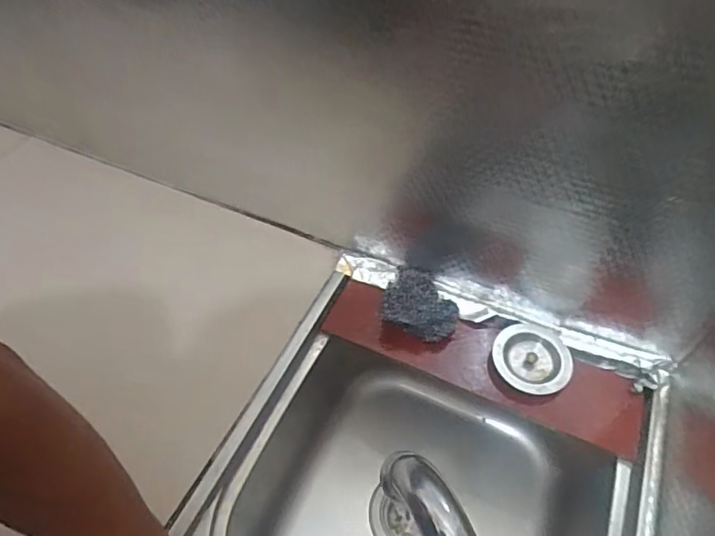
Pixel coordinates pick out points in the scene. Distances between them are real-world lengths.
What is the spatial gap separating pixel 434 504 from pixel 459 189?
1.184 feet

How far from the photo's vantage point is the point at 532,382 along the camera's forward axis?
566mm

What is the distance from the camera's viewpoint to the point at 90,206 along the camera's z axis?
0.89 meters

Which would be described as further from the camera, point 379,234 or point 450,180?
point 379,234

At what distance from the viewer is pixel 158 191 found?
80.4cm

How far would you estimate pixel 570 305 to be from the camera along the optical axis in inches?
23.59

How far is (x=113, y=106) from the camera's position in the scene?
0.71 m

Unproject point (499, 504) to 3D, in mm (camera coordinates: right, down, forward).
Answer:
(189, 316, 684)

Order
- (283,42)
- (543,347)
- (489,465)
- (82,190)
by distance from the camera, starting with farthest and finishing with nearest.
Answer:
(82,190) > (489,465) > (543,347) > (283,42)

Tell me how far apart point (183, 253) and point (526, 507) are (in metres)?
0.65

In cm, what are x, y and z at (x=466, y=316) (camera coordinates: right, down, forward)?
(13.3, 6.0, 62.5)

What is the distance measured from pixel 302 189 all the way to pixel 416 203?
0.483 feet

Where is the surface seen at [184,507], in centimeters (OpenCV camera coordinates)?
(-16.6, 23.0, 49.0)

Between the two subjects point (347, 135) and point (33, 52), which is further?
point (33, 52)

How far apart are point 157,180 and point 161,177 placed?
13mm

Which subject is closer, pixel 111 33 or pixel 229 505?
pixel 229 505

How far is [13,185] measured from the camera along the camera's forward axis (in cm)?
92.7

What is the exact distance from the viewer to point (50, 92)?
0.79 metres

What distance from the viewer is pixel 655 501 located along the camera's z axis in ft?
1.61

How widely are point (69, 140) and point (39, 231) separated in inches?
8.42

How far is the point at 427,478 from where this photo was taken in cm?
26.5

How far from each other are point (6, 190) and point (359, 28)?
0.83 metres

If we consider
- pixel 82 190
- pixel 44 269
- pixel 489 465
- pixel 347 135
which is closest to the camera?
pixel 347 135
